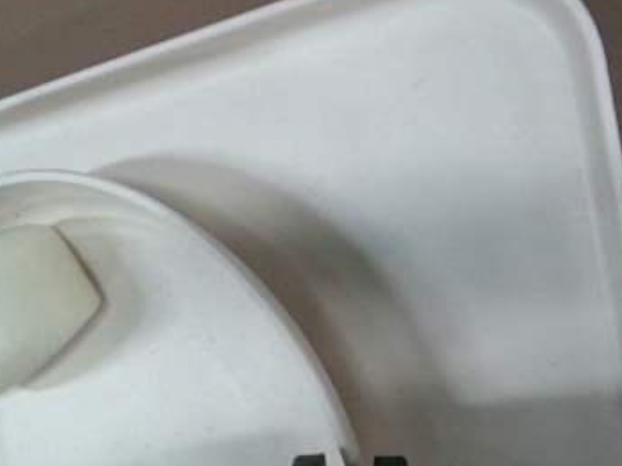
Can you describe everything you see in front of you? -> A white tray with a raised rim and a rounded corner sits on a brown surface. On it is a round white dish, partly out of view, with a pale, smooth object inside at the left edge. Two small dark tips show at the bottom of the view.
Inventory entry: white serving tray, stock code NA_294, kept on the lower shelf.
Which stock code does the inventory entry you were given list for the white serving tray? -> The stock code listed is NA_294.
What's the distance from my viewpoint to the tray at (497, 169) in meters? Leave out the unit. -> 0.164
Which is further into the scene, the spot at (576, 79) or the spot at (244, 461)? -> spot at (244, 461)
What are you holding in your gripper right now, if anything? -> Nothing that can be seen
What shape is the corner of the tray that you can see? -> The corner of the tray is rounded.
